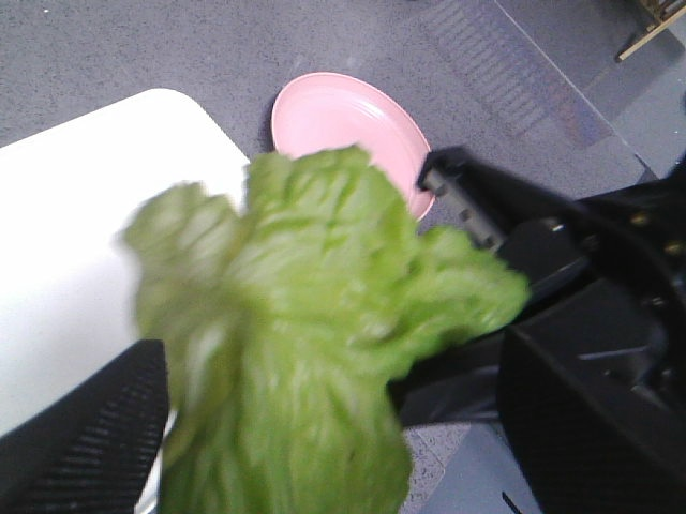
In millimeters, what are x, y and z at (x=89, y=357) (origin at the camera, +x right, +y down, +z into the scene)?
(-165, 83, 366)

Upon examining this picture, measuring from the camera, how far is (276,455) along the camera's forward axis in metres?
0.109

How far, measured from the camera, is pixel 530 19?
94.1cm

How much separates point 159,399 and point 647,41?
1.317m

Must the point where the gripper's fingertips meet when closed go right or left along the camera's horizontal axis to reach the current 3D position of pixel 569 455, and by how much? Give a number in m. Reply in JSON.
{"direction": "right", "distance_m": 0.040}

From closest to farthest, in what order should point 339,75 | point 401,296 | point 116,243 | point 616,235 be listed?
point 401,296 < point 616,235 < point 116,243 < point 339,75

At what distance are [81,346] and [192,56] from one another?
315 millimetres

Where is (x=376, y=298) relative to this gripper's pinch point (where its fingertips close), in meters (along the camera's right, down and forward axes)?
(0.011, -0.015, 0.009)

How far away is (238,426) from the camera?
0.110 metres

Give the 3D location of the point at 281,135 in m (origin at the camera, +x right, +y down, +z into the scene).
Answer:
(-0.048, -0.099, 0.523)

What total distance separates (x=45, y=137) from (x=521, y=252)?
1.290 ft

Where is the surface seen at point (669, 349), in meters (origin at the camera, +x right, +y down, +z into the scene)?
(0.094, 0.032, 0.148)

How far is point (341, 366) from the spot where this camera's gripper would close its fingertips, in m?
0.003

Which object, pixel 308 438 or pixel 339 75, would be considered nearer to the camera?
pixel 308 438

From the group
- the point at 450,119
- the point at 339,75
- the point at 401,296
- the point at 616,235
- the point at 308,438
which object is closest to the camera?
the point at 308,438

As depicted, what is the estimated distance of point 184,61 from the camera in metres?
0.534

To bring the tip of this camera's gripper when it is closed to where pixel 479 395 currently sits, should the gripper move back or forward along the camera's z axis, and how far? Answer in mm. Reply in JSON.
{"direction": "forward", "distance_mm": 19}

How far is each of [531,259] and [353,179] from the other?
6.0 centimetres

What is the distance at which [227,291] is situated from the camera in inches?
4.97

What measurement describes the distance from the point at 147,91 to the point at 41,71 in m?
0.086

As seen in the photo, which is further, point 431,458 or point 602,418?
point 431,458

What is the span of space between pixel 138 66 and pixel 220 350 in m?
0.454

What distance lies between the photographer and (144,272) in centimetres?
13.6

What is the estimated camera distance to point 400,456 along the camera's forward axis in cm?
12.4

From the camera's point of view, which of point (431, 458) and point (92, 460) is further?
point (431, 458)

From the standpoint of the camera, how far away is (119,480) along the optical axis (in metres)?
0.094

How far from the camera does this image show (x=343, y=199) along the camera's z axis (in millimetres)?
133
